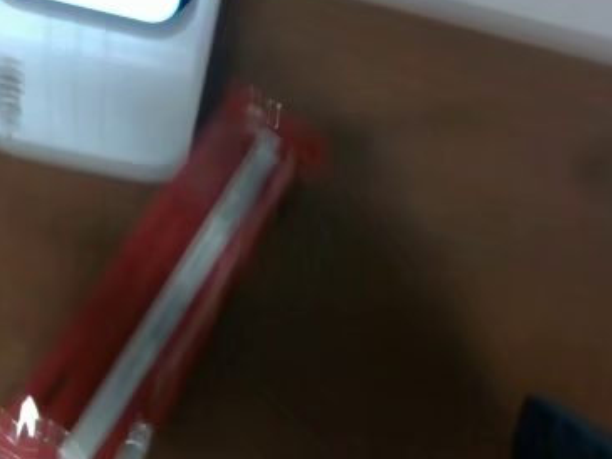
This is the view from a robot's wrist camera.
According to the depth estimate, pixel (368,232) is 25.2 cm from the camera.
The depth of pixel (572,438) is 8.4 cm.
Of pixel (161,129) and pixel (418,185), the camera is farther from pixel (418,185).
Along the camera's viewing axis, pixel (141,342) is 17.9 cm out.
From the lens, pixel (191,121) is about 20.2 cm away.
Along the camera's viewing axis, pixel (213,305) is 19.9 cm out.
